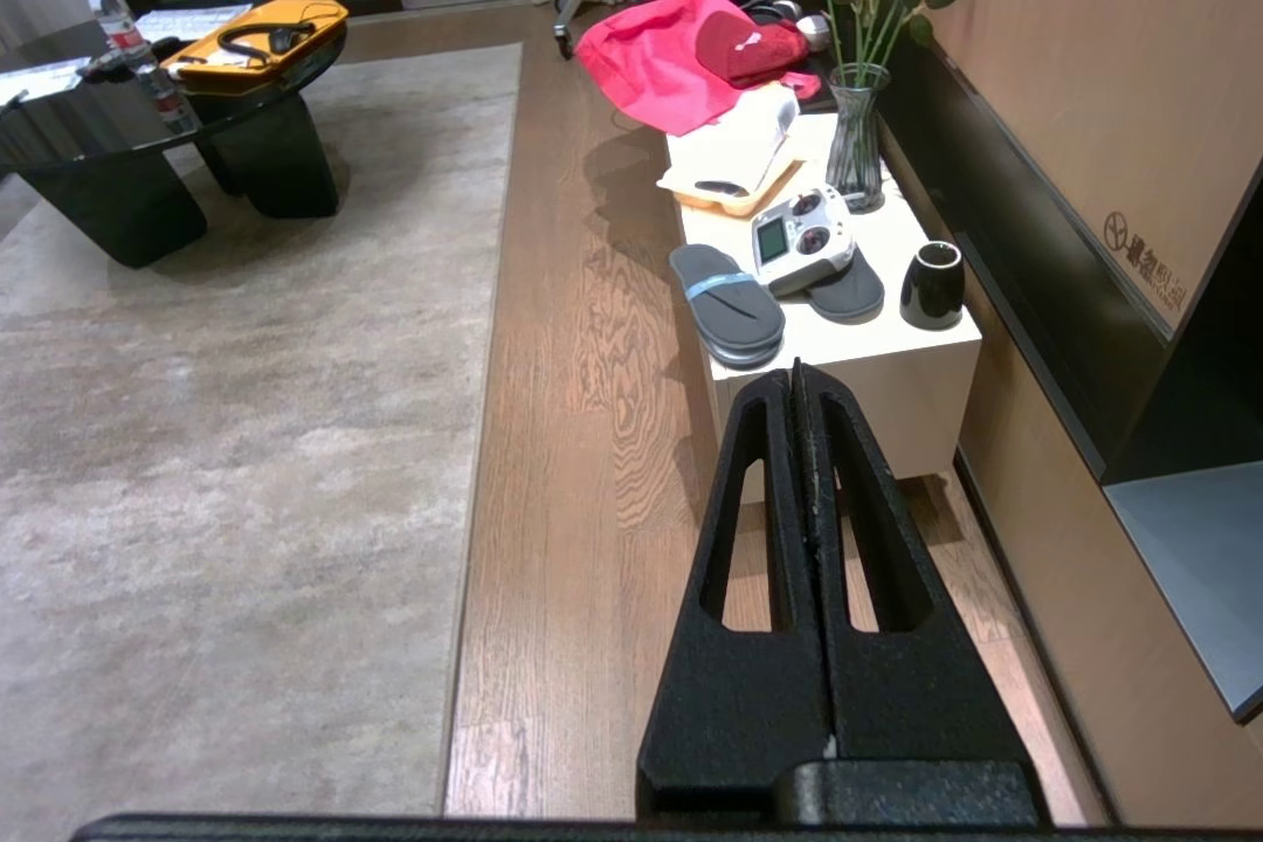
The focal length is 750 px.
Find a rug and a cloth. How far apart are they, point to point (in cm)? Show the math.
Rug: at (232, 393), depth ≈ 165.4 cm
Cloth: at (746, 50), depth ≈ 157.7 cm
Difference across the image ≈ 134.5 cm
Depth difference = 165.4 - 157.7 = 7.7 cm
Distance = sqrt(difference across the image^2 + depth difference^2) = sqrt(134.5^2 + 7.7^2) = 134.7 cm
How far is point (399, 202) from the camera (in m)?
2.139
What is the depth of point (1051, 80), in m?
0.892
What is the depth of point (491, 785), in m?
1.061
